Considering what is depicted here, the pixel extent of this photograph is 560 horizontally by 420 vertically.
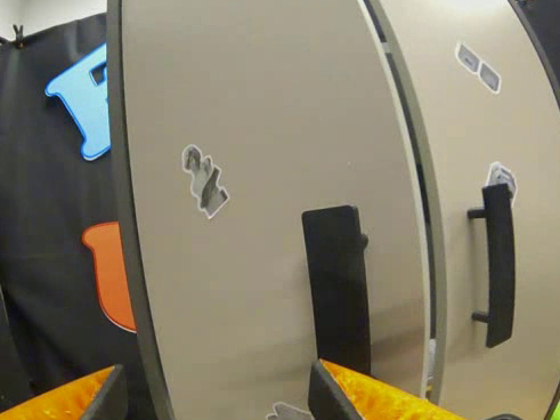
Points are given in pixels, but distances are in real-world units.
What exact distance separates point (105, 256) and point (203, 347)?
0.596m

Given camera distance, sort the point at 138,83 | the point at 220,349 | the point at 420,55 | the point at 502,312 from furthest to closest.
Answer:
the point at 138,83 > the point at 220,349 > the point at 420,55 > the point at 502,312

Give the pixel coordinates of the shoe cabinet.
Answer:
(502, 81)

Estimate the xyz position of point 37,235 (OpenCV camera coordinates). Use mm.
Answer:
(-575, 72, 726)

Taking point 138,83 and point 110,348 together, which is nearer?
point 138,83

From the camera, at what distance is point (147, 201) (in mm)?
290

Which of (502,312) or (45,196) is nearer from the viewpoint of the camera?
(502,312)

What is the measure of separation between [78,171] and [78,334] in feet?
1.477

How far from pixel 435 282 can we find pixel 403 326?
3.5cm

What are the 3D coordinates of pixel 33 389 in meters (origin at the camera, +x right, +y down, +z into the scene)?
(-0.598, 0.526, 0.654)

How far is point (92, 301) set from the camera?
734 mm

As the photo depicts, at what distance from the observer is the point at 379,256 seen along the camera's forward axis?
0.196 m

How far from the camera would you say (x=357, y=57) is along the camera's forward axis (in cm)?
19.8

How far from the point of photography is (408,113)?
201 millimetres

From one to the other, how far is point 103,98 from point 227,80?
28.06 inches

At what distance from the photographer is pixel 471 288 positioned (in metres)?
0.200

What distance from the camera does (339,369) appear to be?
139 millimetres

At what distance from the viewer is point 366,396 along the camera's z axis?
0.114m
